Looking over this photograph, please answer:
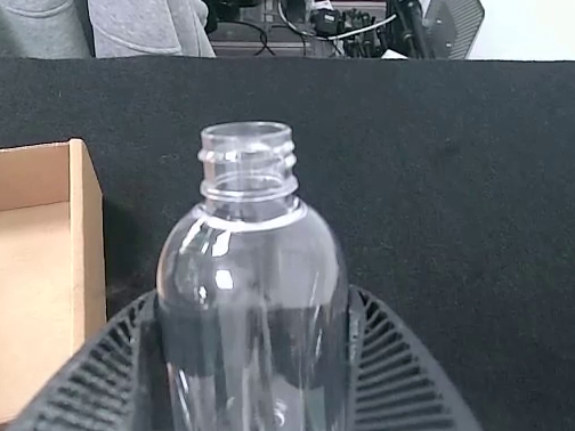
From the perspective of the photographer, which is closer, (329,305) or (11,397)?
(329,305)

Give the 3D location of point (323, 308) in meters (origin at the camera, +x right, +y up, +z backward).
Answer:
(0.009, -0.023, -0.130)

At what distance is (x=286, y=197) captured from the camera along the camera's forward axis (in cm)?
12.9

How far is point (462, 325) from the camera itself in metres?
0.288

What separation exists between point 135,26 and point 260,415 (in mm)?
444

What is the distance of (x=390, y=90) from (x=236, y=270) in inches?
11.96

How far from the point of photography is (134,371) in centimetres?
12.0

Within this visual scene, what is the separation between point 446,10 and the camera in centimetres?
111.2

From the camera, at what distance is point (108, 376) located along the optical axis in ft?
0.382

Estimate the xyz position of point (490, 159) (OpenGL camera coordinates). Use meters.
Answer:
(0.135, 0.038, -0.357)

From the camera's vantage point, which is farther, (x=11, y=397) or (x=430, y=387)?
(x=11, y=397)

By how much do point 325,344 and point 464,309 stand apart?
7.27 inches

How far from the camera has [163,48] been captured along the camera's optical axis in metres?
0.507

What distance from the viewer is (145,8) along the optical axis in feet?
1.591

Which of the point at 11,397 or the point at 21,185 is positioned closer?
the point at 11,397

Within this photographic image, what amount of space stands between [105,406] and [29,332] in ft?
0.669

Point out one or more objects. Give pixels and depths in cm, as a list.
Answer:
- upright uncapped bottle (248, 283): 12.3 cm

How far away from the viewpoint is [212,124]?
0.369 m
